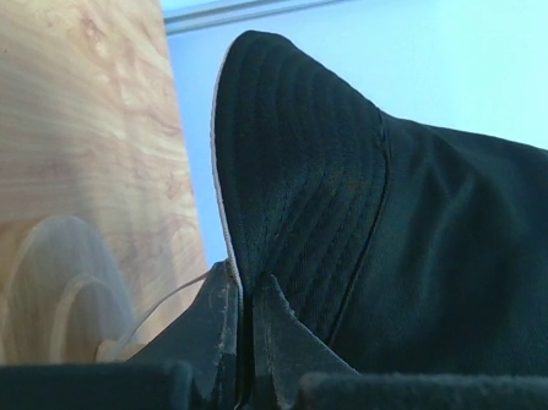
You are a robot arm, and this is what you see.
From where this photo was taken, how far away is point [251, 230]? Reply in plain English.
Seen from the camera, point [251, 230] lies at a depth of 5.7 inches.
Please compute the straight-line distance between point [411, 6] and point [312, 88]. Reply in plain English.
The actual distance between point [411, 6] and point [312, 88] is close to 29.2 inches.
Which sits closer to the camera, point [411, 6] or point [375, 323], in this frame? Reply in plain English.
Checking point [411, 6] against point [375, 323], the one with less depth is point [375, 323].
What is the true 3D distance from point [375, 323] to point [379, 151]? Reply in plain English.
The actual distance between point [375, 323] and point [379, 151] is close to 2.4 inches.
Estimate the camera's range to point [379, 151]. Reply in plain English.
Point [379, 151] sits 7.6 inches from the camera.
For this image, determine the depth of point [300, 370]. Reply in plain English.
Point [300, 370] sits 3.1 inches from the camera.
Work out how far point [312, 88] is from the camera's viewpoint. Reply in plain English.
Relative to the camera, point [312, 88] sits at a depth of 7.2 inches.
